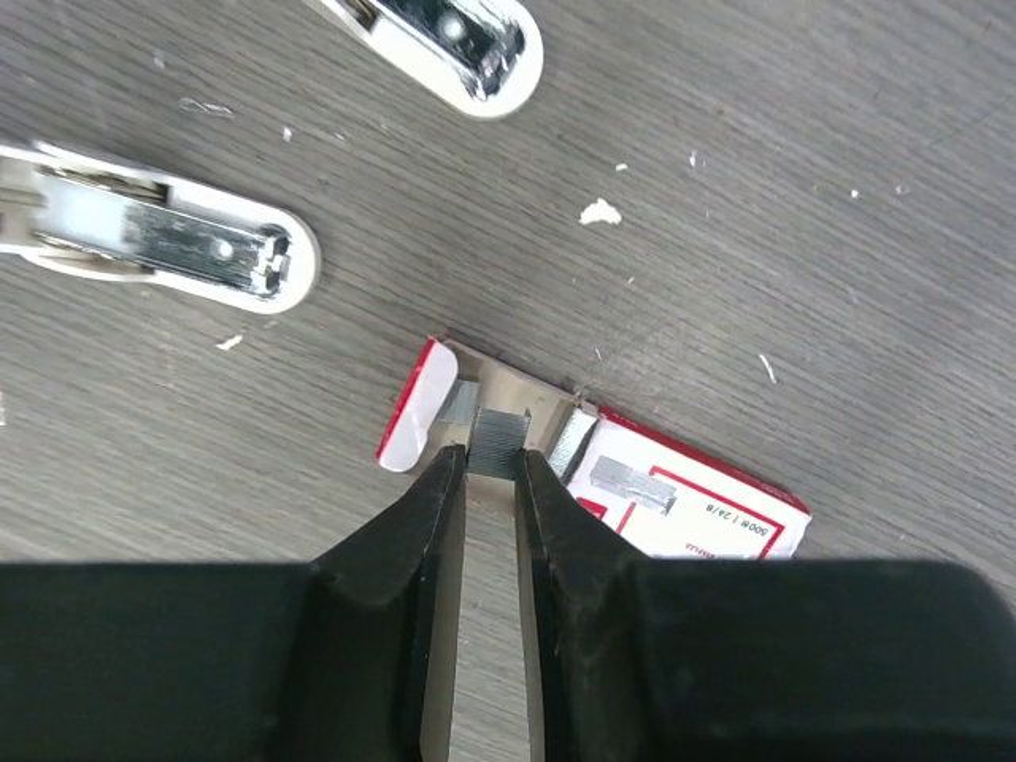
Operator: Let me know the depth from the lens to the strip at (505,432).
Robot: 14.3 centimeters.
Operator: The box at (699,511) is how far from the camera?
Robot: 17.4 centimeters.
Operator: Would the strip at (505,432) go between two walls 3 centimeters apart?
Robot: Yep.
